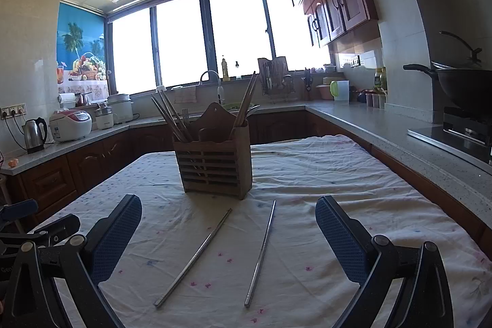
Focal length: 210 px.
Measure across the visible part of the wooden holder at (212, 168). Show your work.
Real size ~ 15.6 cm
Opposite edges: (180, 175), (251, 158)
Size in the image = sqrt((251 - 180)**2 + (175 - 158)**2) = 73 px
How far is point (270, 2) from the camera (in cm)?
192.8
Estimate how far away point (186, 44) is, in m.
2.169
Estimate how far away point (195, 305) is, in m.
0.162
